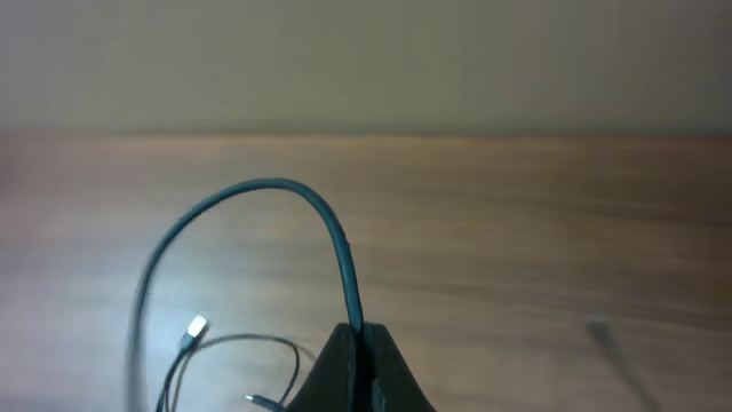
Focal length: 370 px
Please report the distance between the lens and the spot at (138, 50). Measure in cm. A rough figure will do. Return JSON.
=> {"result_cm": 49}
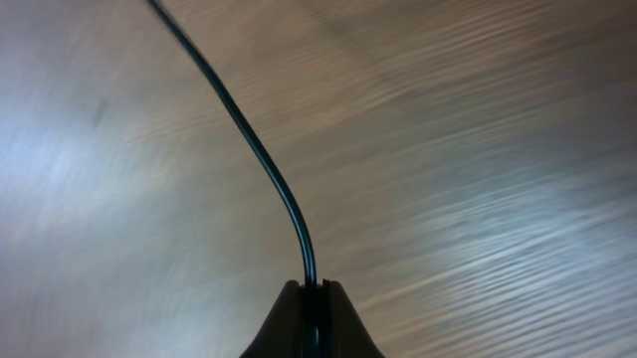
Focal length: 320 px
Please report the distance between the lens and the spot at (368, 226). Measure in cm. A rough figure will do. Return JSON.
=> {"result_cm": 21}
